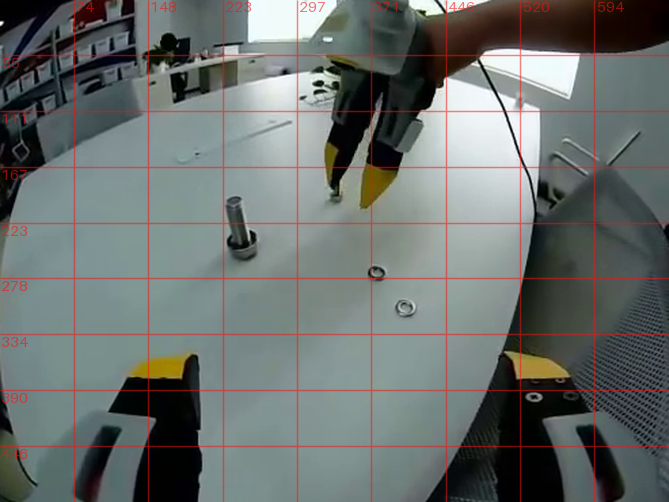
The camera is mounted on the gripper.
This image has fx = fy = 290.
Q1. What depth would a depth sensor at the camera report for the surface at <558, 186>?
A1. 115.0cm.

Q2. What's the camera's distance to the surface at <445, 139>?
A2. Its depth is about 61.6cm.

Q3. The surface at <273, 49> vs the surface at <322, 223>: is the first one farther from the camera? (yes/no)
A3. yes

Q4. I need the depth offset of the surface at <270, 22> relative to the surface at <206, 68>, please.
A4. Roughly 39.6cm farther from the camera.

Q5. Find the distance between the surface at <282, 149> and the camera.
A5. 51.8cm, roughly.

